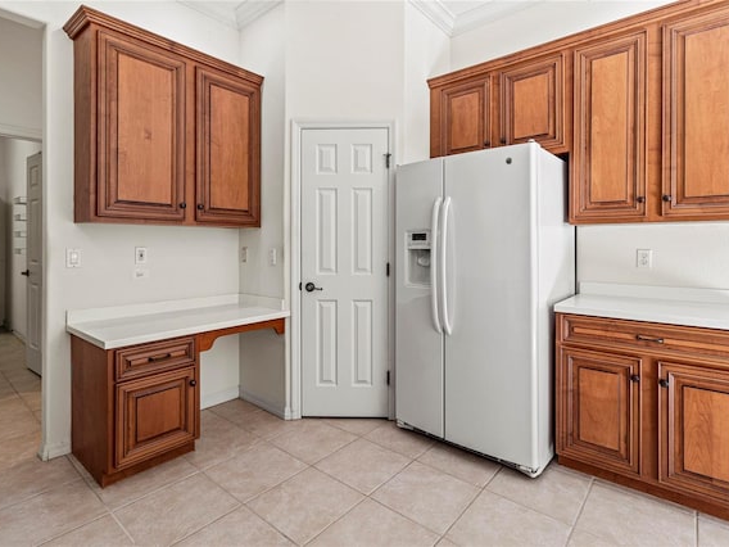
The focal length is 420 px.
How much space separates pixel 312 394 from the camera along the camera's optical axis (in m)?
3.11

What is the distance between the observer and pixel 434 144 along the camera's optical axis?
3.18 meters

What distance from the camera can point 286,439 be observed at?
277cm

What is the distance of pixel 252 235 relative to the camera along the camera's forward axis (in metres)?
3.38

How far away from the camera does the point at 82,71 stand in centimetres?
247

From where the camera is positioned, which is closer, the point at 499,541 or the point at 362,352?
the point at 499,541

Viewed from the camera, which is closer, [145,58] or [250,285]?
[145,58]

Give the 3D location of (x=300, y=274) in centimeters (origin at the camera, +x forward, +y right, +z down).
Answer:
(309, -47, 0)

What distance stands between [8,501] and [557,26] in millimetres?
4396

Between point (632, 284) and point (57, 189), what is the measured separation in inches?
141

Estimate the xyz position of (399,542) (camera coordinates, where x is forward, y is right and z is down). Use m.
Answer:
(1.79, 0.15, 1.16)

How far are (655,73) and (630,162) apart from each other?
48 cm

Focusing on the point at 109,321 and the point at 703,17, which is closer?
the point at 703,17

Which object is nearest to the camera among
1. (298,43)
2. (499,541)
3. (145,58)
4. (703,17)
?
(499,541)

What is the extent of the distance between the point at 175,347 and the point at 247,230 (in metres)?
1.28

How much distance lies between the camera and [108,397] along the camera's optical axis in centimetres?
217

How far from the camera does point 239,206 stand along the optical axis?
10.3 feet

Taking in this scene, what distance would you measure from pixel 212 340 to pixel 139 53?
1810mm

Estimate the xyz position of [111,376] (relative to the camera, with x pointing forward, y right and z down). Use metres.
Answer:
(2.18, -1.31, 0.53)

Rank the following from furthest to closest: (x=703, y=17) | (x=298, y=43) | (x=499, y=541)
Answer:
(x=298, y=43) → (x=703, y=17) → (x=499, y=541)

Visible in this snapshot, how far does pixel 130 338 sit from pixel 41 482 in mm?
935

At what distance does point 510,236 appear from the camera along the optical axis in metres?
2.29

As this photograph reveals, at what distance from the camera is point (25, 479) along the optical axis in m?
2.30
